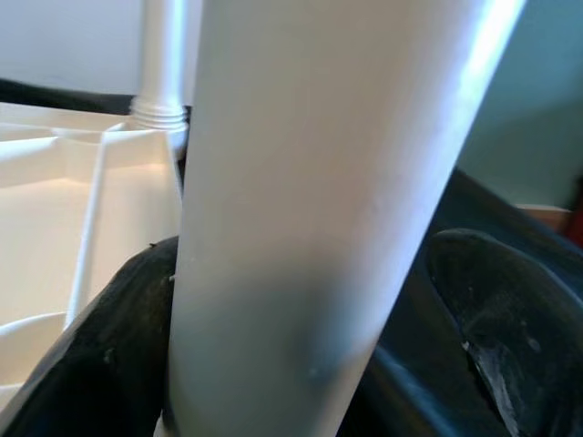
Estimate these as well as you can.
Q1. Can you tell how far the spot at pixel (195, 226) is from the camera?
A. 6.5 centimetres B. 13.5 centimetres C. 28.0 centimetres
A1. A. 6.5 centimetres

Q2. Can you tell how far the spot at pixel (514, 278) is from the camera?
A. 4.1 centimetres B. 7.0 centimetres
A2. B. 7.0 centimetres

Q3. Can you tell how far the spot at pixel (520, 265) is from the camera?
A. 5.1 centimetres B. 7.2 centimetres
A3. B. 7.2 centimetres

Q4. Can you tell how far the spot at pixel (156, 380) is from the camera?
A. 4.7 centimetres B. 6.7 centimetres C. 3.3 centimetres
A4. B. 6.7 centimetres

